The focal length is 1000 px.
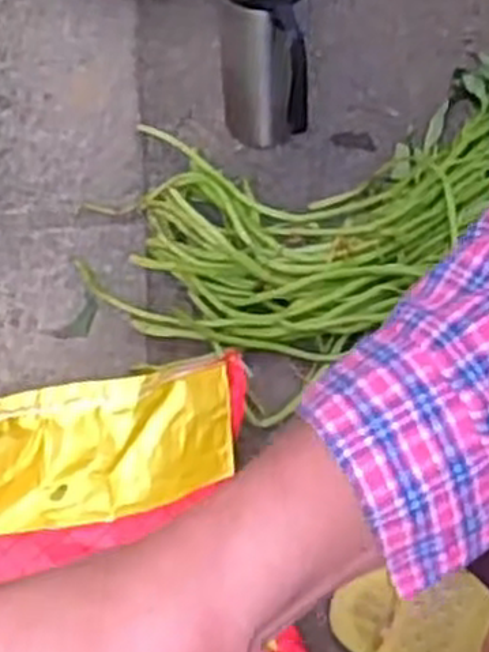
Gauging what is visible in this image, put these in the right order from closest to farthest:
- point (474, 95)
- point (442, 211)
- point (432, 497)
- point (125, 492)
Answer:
1. point (432, 497)
2. point (125, 492)
3. point (442, 211)
4. point (474, 95)

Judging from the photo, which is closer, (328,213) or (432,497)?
(432,497)

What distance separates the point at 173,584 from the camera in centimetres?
27.1

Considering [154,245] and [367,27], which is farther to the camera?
[367,27]

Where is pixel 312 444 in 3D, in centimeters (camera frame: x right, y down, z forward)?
(2.0, 3.4, 29.2)

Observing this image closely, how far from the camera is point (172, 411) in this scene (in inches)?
31.26

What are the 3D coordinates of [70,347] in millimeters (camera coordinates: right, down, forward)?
(-158, 19, 905)

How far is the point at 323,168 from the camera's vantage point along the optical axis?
1.01m

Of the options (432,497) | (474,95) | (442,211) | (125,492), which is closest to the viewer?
(432,497)

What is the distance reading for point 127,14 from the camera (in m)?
1.13

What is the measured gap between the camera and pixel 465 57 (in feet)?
3.55

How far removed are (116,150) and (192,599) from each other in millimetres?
791

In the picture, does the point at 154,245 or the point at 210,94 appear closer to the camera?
the point at 154,245

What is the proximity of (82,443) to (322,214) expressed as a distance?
31.1 cm

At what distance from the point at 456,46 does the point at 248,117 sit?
0.27 metres

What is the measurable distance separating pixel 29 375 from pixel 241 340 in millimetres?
193

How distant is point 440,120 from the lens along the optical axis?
102.9 centimetres

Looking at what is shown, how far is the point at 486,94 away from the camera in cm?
102.7

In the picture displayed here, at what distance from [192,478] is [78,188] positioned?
371 millimetres

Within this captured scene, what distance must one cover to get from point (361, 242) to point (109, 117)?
12.95 inches

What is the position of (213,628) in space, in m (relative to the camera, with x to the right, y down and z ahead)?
(-0.008, 0.081, 0.271)

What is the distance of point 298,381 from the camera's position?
88.3cm

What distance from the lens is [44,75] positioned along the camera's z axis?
106.4 centimetres
